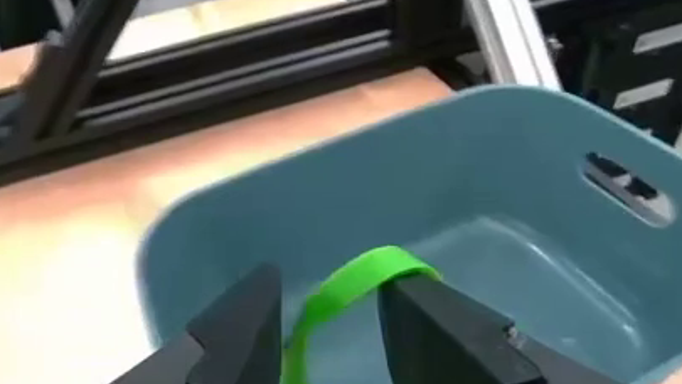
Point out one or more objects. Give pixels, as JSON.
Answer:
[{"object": "green rubber band", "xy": [334, 332]}]

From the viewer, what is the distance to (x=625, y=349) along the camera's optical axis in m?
0.180

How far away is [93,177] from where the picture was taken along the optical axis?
268 millimetres

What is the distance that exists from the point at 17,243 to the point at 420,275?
0.212m

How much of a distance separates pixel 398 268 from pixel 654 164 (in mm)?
110

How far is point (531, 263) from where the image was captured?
20.8 centimetres

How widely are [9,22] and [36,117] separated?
33.8cm

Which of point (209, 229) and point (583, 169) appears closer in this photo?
point (209, 229)

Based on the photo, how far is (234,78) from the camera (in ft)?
0.984

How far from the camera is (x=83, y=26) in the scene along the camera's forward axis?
0.242 m

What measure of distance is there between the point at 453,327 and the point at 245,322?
2.9cm

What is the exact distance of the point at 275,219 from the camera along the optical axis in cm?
18.1

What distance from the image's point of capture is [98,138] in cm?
27.9

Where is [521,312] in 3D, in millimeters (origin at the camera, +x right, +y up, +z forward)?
(62, -42, 195)

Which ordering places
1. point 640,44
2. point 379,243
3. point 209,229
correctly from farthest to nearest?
point 640,44 → point 379,243 → point 209,229

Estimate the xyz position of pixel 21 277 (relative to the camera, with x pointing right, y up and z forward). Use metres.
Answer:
(-0.137, -0.036, 0.219)

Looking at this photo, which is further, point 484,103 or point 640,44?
point 640,44

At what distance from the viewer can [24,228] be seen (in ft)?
0.793
